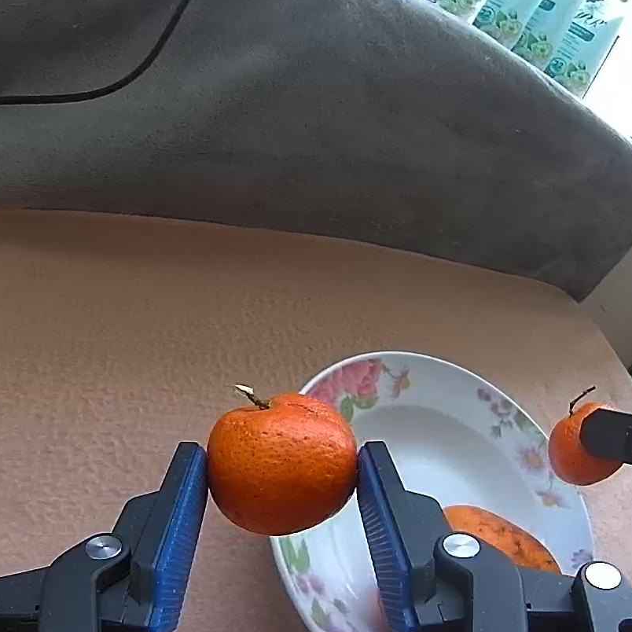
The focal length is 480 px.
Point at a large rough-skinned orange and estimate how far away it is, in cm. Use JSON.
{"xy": [281, 462], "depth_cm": 10.9}
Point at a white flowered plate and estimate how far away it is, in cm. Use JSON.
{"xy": [459, 441], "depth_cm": 24.4}
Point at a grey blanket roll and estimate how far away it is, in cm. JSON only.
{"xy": [311, 97], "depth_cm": 23.8}
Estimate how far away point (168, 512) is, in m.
0.090
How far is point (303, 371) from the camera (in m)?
0.259
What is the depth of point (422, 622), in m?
0.066
